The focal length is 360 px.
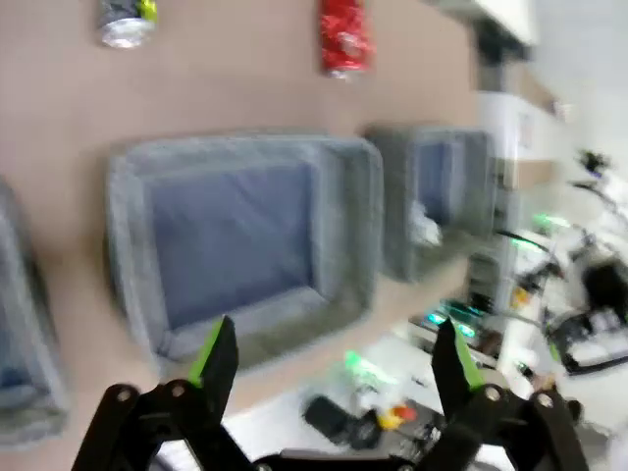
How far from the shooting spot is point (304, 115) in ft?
1.368

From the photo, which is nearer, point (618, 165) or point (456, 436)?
point (456, 436)

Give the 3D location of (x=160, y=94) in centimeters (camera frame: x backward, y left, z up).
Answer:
(-29.8, 15.1, 14.0)

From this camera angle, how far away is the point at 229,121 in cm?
35.4

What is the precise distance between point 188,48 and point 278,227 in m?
0.225

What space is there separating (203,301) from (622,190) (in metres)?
1.774

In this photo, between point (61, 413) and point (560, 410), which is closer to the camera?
point (560, 410)

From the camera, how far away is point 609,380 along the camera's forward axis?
7.614ft

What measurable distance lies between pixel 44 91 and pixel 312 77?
0.307 metres

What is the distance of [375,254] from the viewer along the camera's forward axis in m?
0.426

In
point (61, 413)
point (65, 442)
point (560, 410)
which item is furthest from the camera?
point (65, 442)

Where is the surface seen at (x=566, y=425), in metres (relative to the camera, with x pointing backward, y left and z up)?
(-0.072, -0.069, -0.051)

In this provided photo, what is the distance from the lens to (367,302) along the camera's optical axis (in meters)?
0.441

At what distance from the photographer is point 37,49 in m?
0.205

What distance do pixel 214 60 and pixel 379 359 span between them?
0.708m

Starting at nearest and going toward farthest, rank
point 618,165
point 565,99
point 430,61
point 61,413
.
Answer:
point 61,413
point 430,61
point 618,165
point 565,99

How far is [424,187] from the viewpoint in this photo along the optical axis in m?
0.605

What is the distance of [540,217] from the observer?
184.3 cm

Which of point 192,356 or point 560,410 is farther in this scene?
point 192,356

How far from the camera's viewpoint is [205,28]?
1.013 feet

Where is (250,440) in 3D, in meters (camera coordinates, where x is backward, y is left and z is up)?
(-0.656, 0.141, -0.417)

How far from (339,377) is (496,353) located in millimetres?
1465

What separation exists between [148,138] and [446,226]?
568mm
